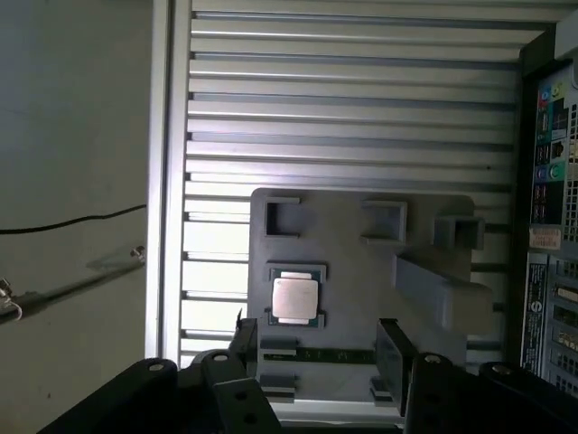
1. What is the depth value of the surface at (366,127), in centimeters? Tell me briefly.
Maybe 35.0 centimeters.
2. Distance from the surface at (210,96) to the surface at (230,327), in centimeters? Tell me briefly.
approx 23.2 centimeters
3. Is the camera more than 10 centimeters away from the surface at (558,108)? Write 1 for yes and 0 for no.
1
